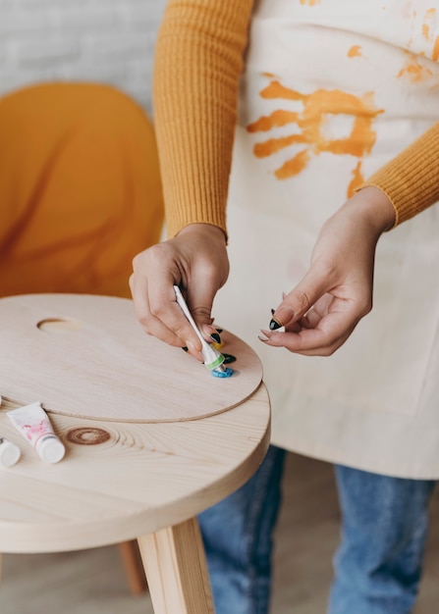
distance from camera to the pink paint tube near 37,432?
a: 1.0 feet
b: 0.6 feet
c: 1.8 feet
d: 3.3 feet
d: 3.3 feet

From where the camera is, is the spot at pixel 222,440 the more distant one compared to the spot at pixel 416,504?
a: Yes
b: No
b: No

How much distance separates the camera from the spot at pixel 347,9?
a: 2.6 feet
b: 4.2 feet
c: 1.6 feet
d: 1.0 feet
b: 4.2 feet

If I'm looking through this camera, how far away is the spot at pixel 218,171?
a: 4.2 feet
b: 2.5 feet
a: 4.2 feet

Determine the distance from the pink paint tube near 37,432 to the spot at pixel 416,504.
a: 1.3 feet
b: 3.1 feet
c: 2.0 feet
c: 2.0 feet

